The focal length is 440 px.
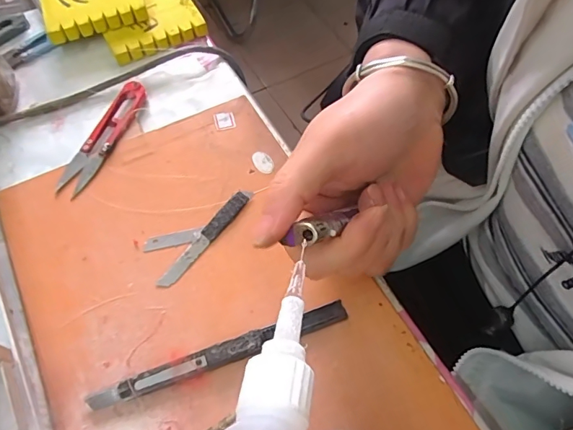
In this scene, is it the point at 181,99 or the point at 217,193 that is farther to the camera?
the point at 181,99

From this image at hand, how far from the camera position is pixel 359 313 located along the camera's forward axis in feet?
0.830

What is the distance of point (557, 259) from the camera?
0.229 metres

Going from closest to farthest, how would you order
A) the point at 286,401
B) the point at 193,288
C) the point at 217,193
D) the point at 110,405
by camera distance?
the point at 286,401, the point at 110,405, the point at 193,288, the point at 217,193

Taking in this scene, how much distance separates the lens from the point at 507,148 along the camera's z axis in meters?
0.225

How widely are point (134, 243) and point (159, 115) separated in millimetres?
108

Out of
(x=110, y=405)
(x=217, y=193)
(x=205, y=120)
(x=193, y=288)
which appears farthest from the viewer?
(x=205, y=120)

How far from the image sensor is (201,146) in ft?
1.047

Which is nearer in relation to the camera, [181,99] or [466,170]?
[466,170]

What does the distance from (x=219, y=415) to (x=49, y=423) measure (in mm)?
88

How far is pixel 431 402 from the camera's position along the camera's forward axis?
229 millimetres

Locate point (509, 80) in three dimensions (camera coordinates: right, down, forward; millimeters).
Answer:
(113, -68, 224)

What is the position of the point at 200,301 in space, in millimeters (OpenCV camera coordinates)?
(-50, 51, 261)

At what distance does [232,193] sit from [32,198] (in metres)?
0.134

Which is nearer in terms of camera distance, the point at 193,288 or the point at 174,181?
the point at 193,288

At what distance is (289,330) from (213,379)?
0.114 m

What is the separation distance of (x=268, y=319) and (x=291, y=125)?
3.257 ft

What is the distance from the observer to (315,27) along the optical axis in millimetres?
1421

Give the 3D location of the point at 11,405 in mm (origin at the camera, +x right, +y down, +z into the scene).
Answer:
(-121, 84, 196)

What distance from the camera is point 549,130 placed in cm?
20.4

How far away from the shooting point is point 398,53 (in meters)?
0.234

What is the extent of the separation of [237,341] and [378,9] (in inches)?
8.25

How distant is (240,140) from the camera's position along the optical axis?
1.052ft
